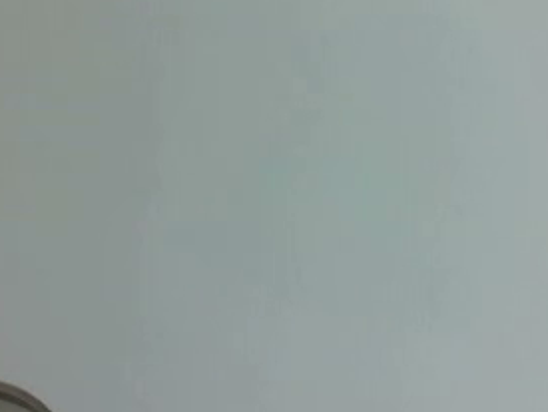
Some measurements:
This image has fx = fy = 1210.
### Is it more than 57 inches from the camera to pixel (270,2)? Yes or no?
No

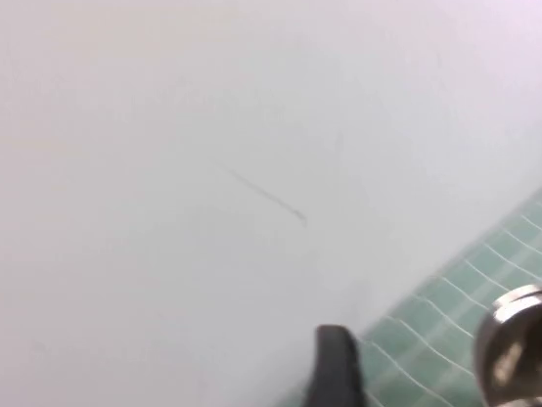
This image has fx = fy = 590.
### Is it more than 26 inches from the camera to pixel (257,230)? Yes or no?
No

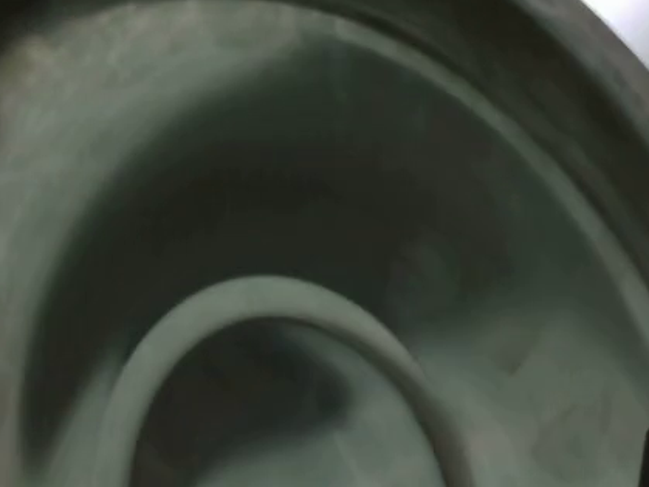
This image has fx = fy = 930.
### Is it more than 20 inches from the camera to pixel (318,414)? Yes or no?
No

